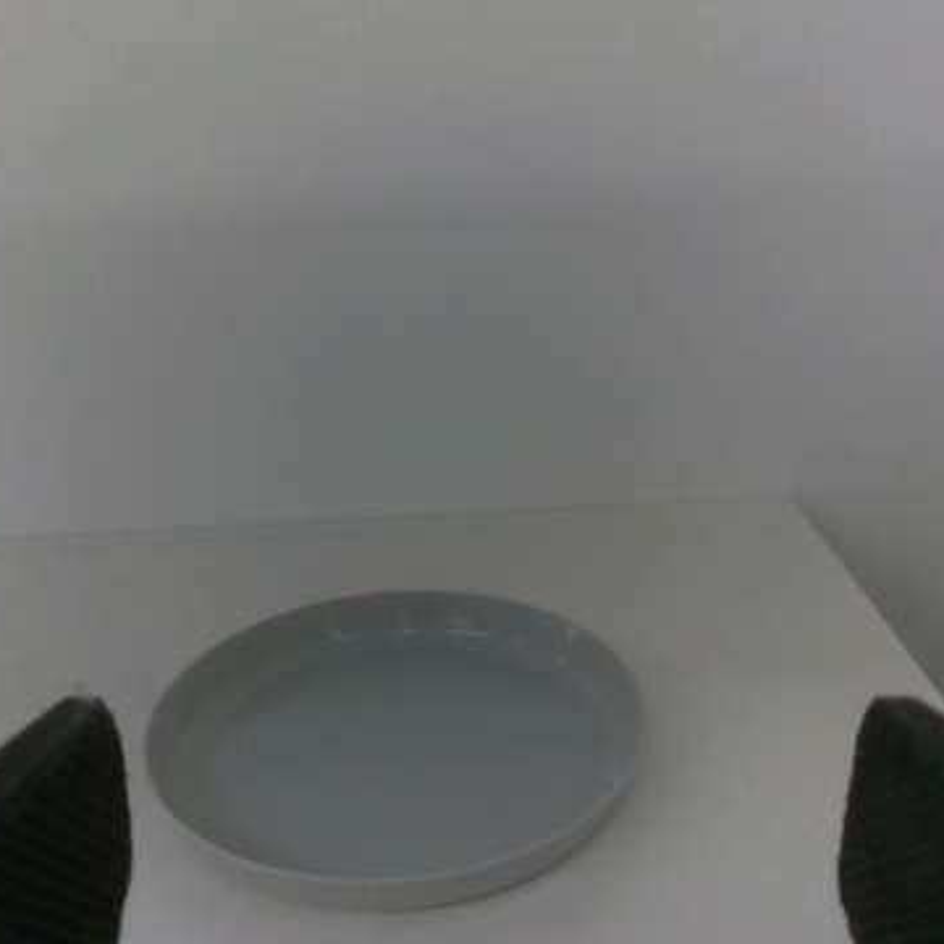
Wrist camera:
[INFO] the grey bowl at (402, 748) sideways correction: Left: 1.7cm
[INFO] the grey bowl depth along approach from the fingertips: 28.9cm
